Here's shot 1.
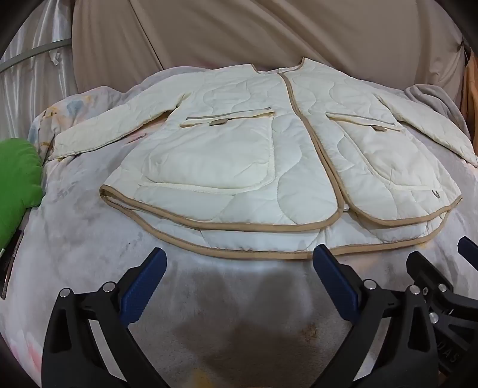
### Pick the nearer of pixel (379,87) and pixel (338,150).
pixel (338,150)

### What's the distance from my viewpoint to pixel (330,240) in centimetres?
13

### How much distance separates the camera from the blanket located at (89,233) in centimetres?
16

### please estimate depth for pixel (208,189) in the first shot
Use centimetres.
19

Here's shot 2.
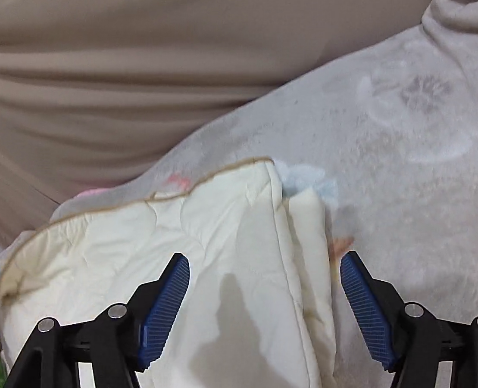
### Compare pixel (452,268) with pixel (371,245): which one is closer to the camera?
pixel (452,268)

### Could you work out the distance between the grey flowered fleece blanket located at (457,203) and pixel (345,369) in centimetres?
15

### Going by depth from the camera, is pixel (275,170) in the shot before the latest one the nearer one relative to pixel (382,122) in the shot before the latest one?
Yes.

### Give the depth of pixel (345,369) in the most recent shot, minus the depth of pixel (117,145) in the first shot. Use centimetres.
-20

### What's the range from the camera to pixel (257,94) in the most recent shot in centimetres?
42

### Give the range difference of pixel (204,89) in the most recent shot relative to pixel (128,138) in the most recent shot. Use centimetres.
-6

